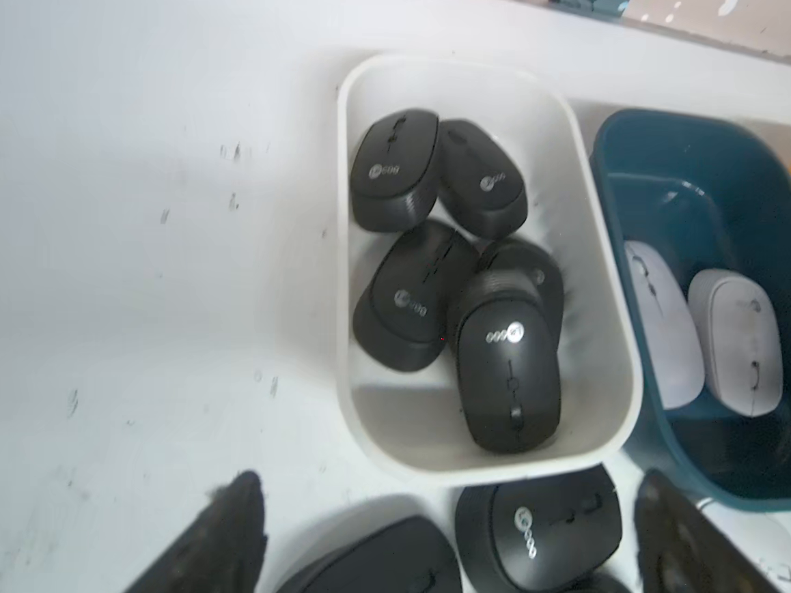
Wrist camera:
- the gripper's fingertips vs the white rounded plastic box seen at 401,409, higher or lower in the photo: lower
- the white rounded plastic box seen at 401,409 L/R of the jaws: left
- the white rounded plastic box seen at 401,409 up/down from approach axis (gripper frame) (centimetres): down 12.4
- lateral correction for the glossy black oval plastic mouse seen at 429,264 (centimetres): left 1.0
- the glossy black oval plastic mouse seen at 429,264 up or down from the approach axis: down
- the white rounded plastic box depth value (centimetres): 27.4
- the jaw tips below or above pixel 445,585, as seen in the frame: above
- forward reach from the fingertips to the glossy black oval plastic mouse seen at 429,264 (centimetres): 18.5
